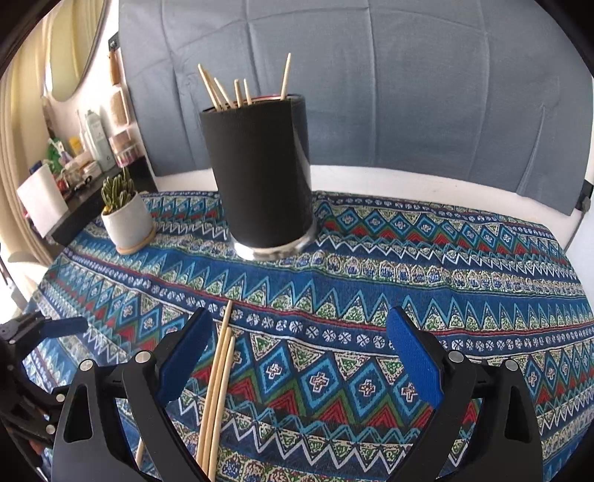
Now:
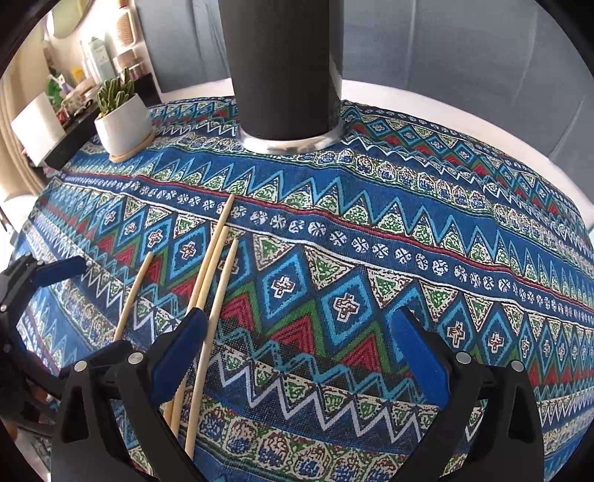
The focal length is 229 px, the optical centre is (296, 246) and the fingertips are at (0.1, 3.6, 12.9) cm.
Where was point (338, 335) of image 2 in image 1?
[314, 401]
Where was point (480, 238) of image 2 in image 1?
[435, 309]
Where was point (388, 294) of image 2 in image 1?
[351, 369]
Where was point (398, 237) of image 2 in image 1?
[359, 325]
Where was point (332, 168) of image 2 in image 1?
[307, 271]
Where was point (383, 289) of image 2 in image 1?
[347, 366]
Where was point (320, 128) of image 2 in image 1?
[296, 234]
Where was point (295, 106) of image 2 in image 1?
[273, 221]
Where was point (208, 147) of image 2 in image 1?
[205, 251]
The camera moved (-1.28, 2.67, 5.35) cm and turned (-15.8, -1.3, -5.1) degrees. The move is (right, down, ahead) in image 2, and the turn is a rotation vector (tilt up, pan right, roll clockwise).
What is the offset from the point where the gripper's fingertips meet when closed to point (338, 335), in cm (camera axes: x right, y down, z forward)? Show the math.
Match in image 1: (314, 401)
Lens distortion: large, but it has little effect on this depth
With the camera's turn undone = (314, 401) rotated by (15.8, 1.3, 5.1) degrees = (307, 323)
Parallax in x = 307 - 338 = -31 px
Pixels from centre = 307 - 296 = 11 px
Depth = (focal length * move right - pixels from centre * move ahead) / parallax = (229 * (-1.28) - 11 * 5.35) / (-31) = (-293.12 - 58.85) / (-31) = -351.97 / (-31) = 11.4 cm
Right of the camera ≈ 2.2 cm
Down from the camera ≈ 4.7 cm
Offset = (right, down, depth) - fingertips = (2.2, 4.7, 11.4) - (0.1, 3.6, 12.9) = (2.1, 1.1, -1.5) cm
Between the fingers? maybe
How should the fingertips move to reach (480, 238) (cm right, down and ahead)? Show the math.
Match in image 1: (435, 309)
Lens distortion: too large to triangulate
Depth ≈ 13.7 cm
Right of the camera ≈ 14.5 cm
Down from the camera ≈ -0.6 cm
Offset = (right, down, depth) - fingertips = (14.5, -0.6, 13.7) - (0.1, 3.6, 12.9) = (14.4, -4.2, 0.8) cm
Between the fingers? no
